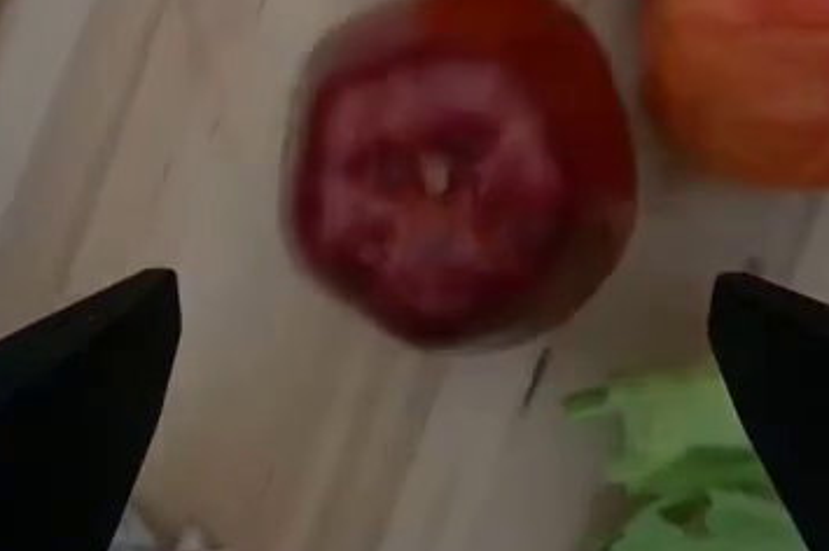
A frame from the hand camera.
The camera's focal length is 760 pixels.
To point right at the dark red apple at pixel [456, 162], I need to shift 0cm left and 2cm up.
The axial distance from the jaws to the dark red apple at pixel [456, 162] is 1cm.
